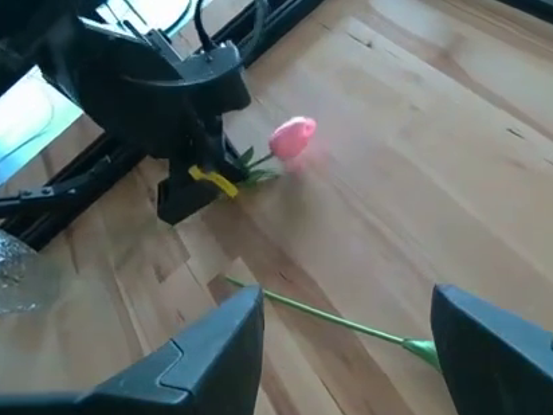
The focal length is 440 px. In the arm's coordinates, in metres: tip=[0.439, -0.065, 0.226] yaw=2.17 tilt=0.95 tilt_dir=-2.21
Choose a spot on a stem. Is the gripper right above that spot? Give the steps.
Stem: pixel (273, 296)
Where the gripper would land: (470, 411)
Error right in the image ≈ -0.152 m
Error up in the image ≈ 0.102 m
Image right, in the arm's axes = (cos(yaw), sin(yaw)) = (cos(2.17), sin(2.17)) = (-0.564, 0.826)
Image up, in the arm's axes = (-sin(yaw), cos(yaw)) = (-0.826, -0.564)
Move = error right × image right + error up × image up = -0.152 × (-0.564, 0.826) + 0.102 × (-0.826, -0.564) = (0.001, -0.183) m
Goal = tip + move = (0.439, -0.065) + (0.001, -0.183) = (0.440, -0.248) m
Distance to move = √(0.001² + (-0.183)²) = 0.183 m
Lined up (within 0.02 m)? 0.183 ≥ 0.02, so no
